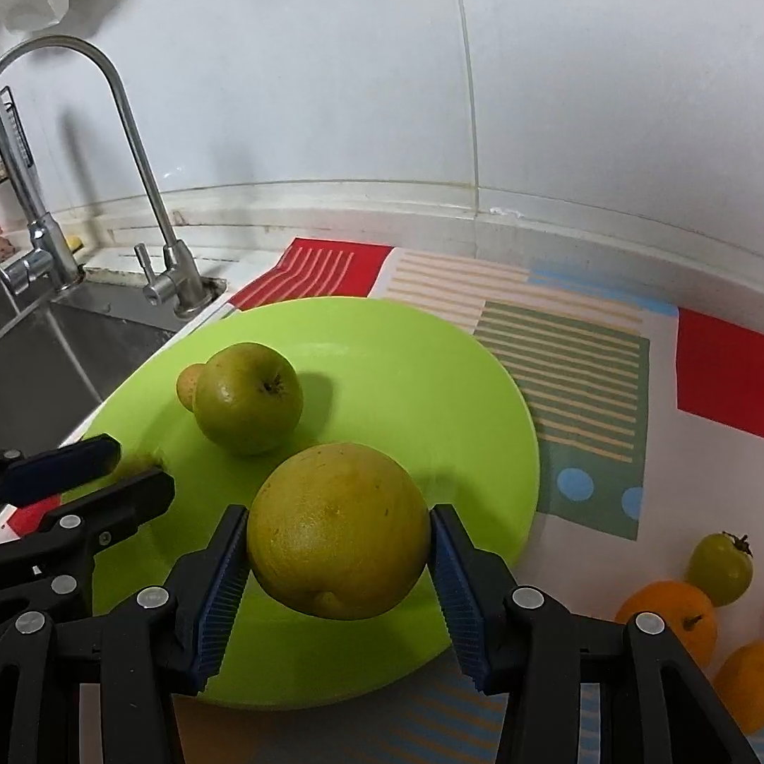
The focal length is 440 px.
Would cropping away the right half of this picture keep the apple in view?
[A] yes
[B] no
A

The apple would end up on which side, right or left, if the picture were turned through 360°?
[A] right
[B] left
B

